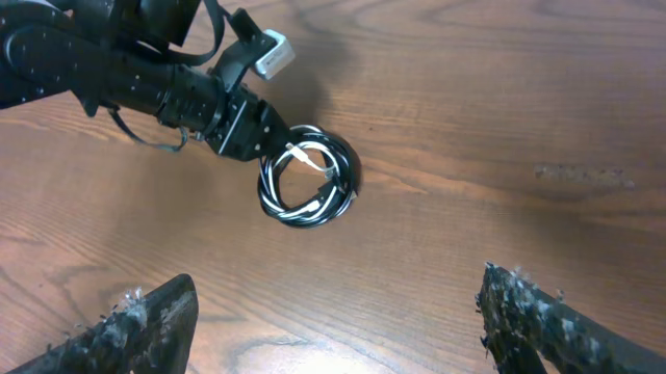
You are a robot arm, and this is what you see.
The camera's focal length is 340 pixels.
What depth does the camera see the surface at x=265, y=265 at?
39 centimeters
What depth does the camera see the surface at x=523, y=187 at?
34 centimeters
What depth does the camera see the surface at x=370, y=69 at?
44 centimeters
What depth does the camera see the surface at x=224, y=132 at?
33 centimeters
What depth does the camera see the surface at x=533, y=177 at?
34 centimeters
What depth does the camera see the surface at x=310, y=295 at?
36 centimeters
